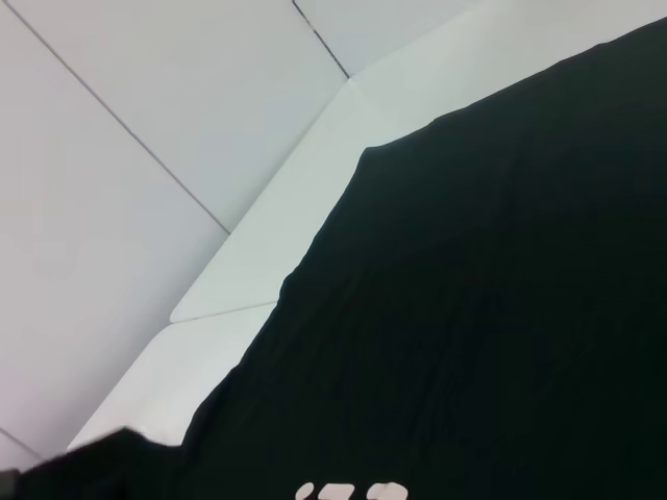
Which is closest to the camera between point (365, 52) and point (573, 147)? -> Point (573, 147).
Need depth of point (318, 169) from the camera. -> Around 35.1 inches.
Pick the nearer of point (376, 420) and point (82, 325). -> Point (376, 420).
Give me the range from the camera to point (539, 19). -> Around 29.7 inches.
How far does the camera sit from point (80, 52)? -> Around 33.0 inches.
Can you estimate how far point (376, 420) is from point (82, 325)? -> Around 20.9 inches.
